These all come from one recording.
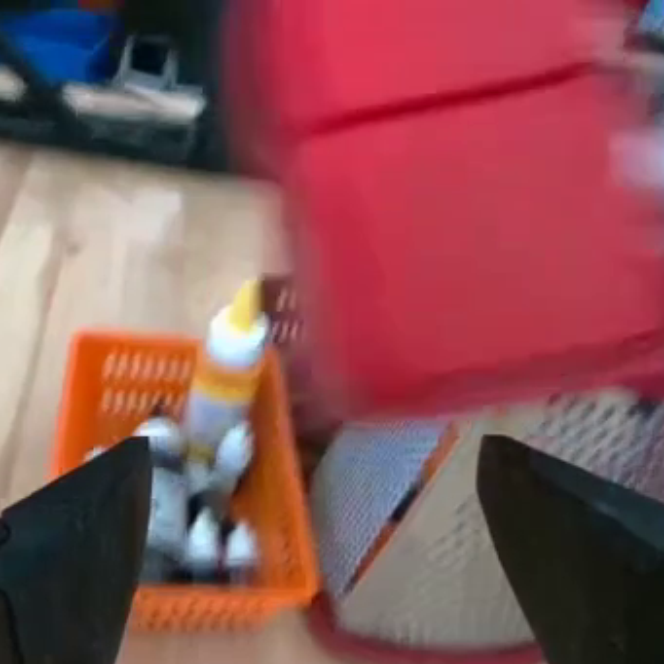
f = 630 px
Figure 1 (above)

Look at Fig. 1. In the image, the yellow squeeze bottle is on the left.
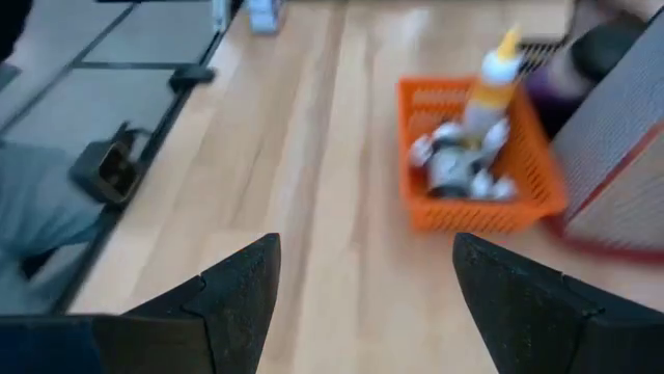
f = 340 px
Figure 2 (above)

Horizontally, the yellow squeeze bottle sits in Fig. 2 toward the right.
